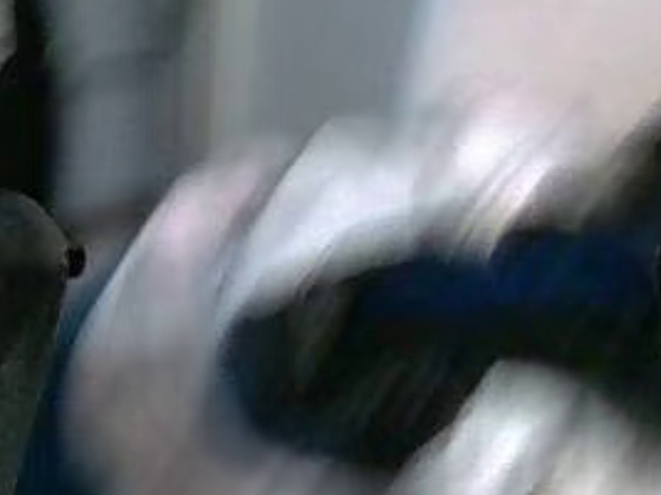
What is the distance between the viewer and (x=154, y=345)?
0.302m

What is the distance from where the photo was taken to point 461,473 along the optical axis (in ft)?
0.817

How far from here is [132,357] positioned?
0.299 m

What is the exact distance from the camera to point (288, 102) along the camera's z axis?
46.4 centimetres

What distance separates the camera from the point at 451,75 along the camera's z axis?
1.251ft

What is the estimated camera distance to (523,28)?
386 millimetres

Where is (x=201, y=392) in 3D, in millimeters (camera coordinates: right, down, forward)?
(-37, 40, 286)

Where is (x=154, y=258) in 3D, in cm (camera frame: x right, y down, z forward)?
(-5.7, 0.3, 32.1)

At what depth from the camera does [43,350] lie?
9.9 cm

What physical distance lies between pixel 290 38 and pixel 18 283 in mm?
377

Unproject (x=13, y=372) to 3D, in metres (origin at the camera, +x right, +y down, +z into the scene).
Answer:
(-0.028, 0.011, 0.088)

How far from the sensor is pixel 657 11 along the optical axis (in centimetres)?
41.9

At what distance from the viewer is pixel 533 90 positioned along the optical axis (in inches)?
16.03
